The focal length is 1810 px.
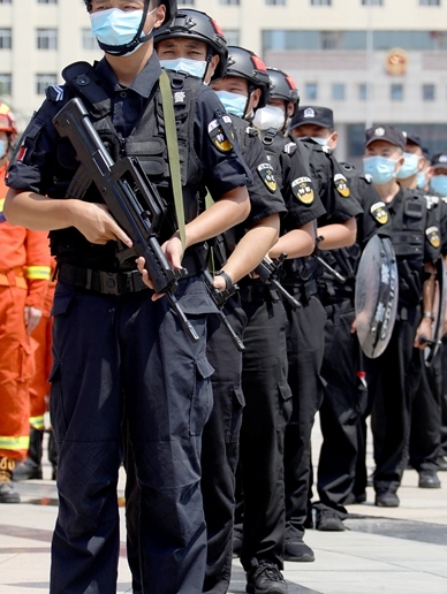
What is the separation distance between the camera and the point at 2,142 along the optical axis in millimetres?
10471

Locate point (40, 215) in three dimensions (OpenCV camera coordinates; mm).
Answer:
(-512, -228, 5081)

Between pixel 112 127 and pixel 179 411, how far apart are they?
0.82 meters

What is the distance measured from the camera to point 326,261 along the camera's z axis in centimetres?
934

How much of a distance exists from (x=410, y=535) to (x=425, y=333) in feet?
6.66

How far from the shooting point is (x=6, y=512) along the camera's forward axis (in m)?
9.37

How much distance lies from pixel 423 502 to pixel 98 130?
5.79 m

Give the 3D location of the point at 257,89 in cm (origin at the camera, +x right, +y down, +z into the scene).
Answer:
(13, -81, 707)

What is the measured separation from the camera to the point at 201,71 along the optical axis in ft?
20.0

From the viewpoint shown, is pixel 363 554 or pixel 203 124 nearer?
pixel 203 124

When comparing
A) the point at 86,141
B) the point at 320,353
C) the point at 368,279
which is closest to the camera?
the point at 86,141

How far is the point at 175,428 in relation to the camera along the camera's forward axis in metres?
5.09

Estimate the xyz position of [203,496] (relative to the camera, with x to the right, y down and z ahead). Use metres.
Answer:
(-0.07, 0.66, 5.98)

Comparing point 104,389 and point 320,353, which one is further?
point 320,353

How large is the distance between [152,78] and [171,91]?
0.07 metres

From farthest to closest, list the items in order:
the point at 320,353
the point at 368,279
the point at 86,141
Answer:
the point at 368,279, the point at 320,353, the point at 86,141

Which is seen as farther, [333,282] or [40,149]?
[333,282]

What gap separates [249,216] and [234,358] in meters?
0.48

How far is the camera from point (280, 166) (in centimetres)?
711

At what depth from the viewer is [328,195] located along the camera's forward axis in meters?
7.92

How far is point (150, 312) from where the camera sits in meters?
5.06

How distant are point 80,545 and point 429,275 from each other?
6.24 m

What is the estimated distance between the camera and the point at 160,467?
16.7 feet
